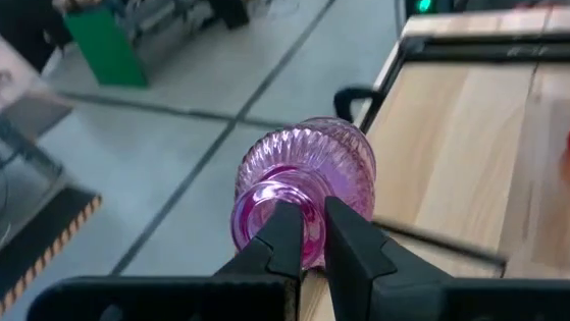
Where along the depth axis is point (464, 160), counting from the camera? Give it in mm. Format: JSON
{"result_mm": 427}
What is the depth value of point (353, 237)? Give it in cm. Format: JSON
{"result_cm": 7.8}
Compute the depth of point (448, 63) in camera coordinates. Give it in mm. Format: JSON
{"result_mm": 627}
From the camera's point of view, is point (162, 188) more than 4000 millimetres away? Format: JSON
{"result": false}
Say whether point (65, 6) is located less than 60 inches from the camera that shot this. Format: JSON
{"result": false}
